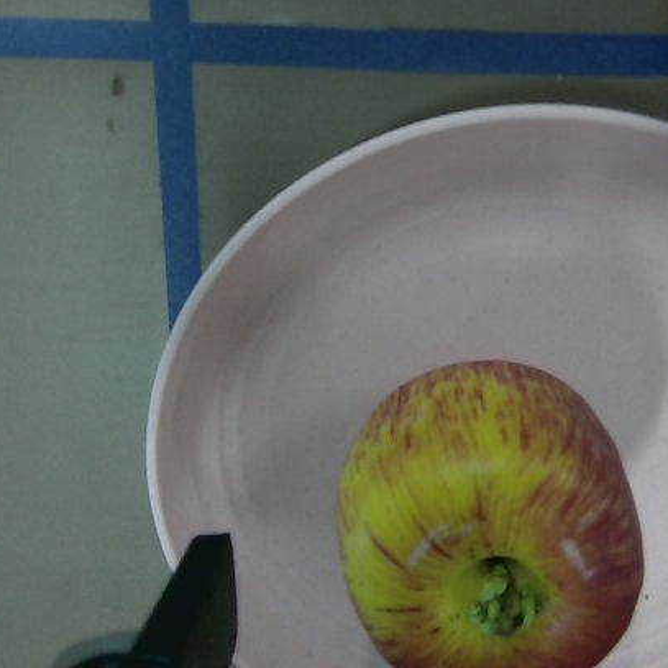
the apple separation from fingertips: 13 millimetres
